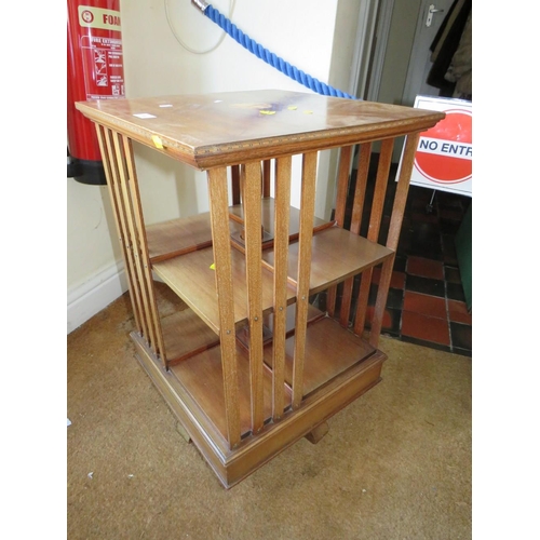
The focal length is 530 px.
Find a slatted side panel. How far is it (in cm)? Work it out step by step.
Position in the image: (225, 299)
Edge pixels: (216, 170), (233, 446)
Size in pixels = √((233 − 216)² + (446 − 170)²) = 277 px
Physical size ≈ 53.8 cm
Depth = focal length × physical size ÷ size in pixels = 530 × 53.8 ÷ 277 = 102.9 cm
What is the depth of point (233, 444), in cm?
122.5
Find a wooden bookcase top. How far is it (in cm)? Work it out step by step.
Position in the image: (251, 122)
Edge pixels: (82, 112), (442, 116)
Size in pixels = √((442 − 82)² + (116 − 112)²) = 360 px
Physical size ≈ 72.5 cm
Depth = focal length × physical size ÷ size in pixels = 530 × 72.5 ÷ 360 = 106.7 cm
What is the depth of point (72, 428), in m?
1.423
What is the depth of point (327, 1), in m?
1.459
